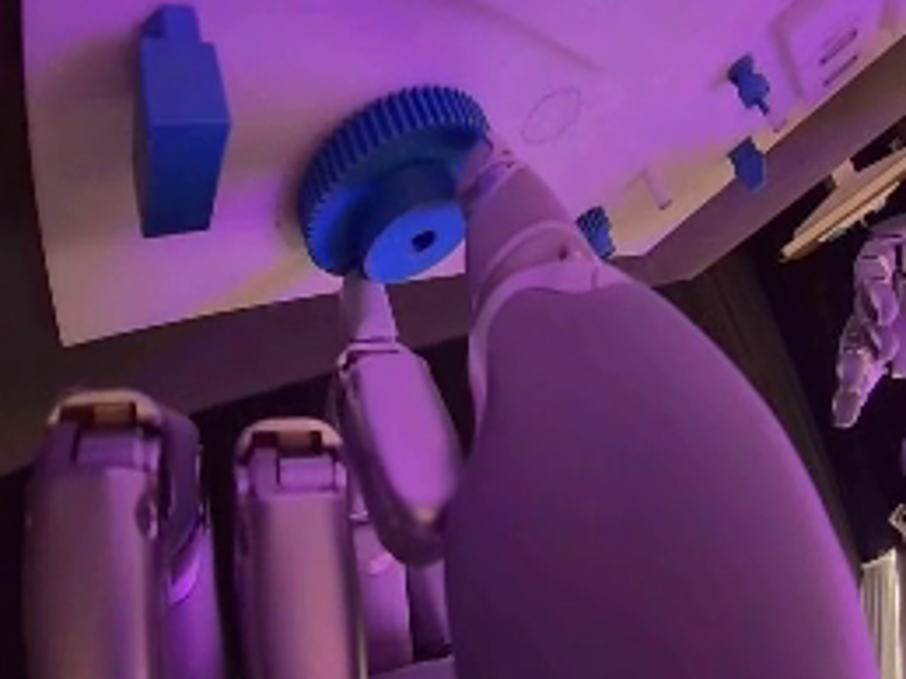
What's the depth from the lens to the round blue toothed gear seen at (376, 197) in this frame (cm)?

roughly 11.4 centimetres

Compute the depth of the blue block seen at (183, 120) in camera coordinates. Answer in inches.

roughly 2.2 inches

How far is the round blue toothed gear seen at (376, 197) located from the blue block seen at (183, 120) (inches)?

roughly 2.4 inches

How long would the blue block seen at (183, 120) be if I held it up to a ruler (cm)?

roughly 3.1 centimetres

